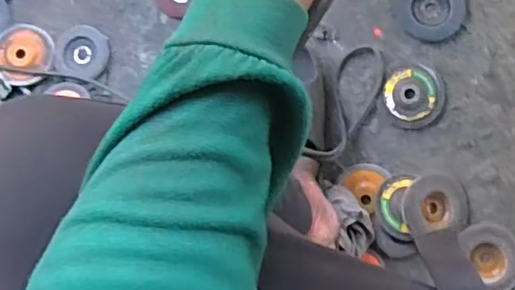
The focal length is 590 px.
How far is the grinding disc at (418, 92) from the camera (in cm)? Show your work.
Edge pixels: (381, 97), (447, 98)
Physical span: about 9.5 cm
Span in pixels = sqrt((447 - 381)^2 + (98 - 97)^2) = 66 px
Depth = focal length * physical span / span in pixels = 590 * 9.5 / 66 = 84.9 cm
